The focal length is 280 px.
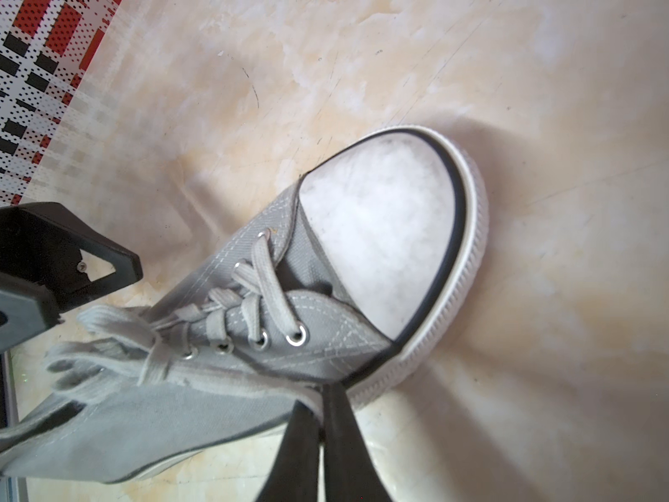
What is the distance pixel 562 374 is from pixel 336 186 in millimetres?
97

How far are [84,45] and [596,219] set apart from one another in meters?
0.679

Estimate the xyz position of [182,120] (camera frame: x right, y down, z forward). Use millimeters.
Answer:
(-138, -110, 244)

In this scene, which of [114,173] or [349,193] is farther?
[114,173]

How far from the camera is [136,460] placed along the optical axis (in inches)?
5.07

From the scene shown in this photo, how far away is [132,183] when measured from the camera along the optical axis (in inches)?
10.28

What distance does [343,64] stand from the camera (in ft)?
0.563

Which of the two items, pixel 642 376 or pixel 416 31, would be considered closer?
pixel 642 376

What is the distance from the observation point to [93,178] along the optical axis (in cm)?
30.7

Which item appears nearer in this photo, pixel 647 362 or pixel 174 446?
pixel 647 362

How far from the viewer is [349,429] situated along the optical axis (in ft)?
0.246

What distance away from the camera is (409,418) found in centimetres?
11.7

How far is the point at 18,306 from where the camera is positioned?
0.362 feet

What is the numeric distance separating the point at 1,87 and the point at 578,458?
0.714 metres

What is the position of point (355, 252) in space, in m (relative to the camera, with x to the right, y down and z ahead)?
(0.007, 0.000, 0.097)

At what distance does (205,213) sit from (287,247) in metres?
0.124

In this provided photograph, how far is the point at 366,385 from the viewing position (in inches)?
3.88
